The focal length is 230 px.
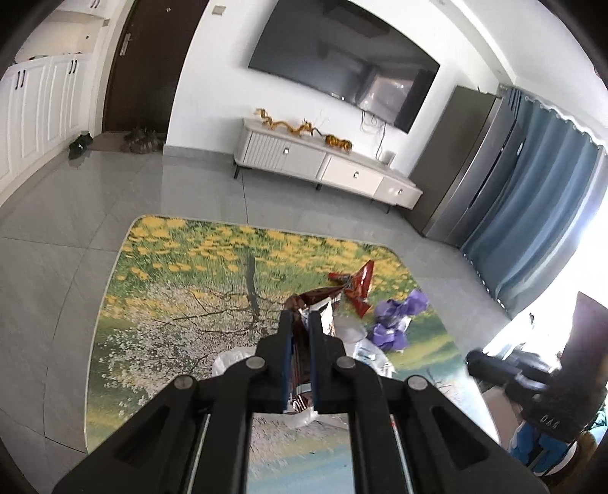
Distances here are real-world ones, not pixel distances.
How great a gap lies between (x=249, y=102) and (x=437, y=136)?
1895mm

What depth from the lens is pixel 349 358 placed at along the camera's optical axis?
3.17 inches

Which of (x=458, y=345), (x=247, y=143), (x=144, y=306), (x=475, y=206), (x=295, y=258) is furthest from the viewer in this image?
(x=475, y=206)

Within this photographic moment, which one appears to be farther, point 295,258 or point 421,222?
point 421,222

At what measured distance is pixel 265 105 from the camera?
1.49m

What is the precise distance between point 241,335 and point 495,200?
3.02m

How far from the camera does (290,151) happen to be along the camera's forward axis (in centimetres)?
153.9

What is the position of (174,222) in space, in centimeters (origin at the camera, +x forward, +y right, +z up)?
(36.1, -21.8, 5.8)

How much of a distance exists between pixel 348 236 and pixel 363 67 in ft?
4.55

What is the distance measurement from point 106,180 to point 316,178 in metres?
1.54

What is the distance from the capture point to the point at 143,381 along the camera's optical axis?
0.560 feet

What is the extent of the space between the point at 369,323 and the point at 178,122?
6.119 ft

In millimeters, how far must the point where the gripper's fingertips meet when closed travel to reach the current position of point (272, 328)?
169

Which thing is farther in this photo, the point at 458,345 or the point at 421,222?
the point at 421,222

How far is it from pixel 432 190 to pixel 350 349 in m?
2.32

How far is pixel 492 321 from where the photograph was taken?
1.53m

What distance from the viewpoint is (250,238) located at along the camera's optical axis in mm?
405

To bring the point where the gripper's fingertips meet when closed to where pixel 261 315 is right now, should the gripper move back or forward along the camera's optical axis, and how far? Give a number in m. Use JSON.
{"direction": "forward", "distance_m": 0.164}

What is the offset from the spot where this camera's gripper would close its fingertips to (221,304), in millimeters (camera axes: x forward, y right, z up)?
(153, -102, -27)

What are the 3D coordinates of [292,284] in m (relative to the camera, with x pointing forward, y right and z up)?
(0.360, -0.014, -0.043)

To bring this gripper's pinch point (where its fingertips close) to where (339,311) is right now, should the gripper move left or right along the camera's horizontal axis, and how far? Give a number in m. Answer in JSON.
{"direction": "right", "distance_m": 0.060}

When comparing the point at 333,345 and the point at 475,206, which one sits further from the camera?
the point at 475,206

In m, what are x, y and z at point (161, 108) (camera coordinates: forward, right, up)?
(1.609, -1.337, 1.420)

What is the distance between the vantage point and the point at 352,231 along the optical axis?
161.8 centimetres

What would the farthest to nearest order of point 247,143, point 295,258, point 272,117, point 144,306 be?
point 272,117
point 247,143
point 295,258
point 144,306

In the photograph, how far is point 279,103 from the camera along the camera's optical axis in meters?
1.50

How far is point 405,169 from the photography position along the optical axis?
2249 millimetres
